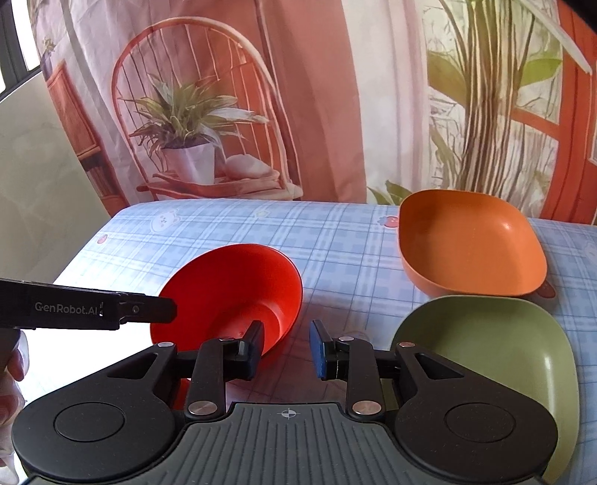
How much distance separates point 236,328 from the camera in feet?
0.67

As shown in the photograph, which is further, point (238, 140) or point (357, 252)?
point (238, 140)

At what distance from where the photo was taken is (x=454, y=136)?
0.953 feet

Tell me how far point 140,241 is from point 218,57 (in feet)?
1.00

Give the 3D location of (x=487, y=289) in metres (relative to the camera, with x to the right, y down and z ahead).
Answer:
(0.180, 0.026, 0.201)

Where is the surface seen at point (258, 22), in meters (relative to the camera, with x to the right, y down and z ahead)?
(-0.038, -0.320, 0.271)

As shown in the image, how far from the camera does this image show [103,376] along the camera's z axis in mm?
61

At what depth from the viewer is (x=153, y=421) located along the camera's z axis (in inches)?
1.91

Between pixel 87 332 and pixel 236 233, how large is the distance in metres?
0.23

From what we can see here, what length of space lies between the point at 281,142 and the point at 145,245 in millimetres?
262

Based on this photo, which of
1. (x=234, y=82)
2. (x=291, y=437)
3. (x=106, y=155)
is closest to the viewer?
(x=291, y=437)

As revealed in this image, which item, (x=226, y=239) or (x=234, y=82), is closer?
(x=226, y=239)

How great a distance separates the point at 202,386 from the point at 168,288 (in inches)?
5.59

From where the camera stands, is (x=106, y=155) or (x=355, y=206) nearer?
(x=355, y=206)

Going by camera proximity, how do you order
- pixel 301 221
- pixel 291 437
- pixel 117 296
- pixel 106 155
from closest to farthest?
pixel 291 437 < pixel 117 296 < pixel 301 221 < pixel 106 155

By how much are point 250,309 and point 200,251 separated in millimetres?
145

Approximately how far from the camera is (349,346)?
0.09m

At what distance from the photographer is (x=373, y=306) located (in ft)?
0.73

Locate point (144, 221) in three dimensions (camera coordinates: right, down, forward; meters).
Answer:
(-0.240, -0.065, 0.424)

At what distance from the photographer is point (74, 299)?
0.362 feet

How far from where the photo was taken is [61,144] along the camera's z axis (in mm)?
693

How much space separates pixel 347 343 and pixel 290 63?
0.37 meters

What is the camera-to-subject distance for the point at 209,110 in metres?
0.41
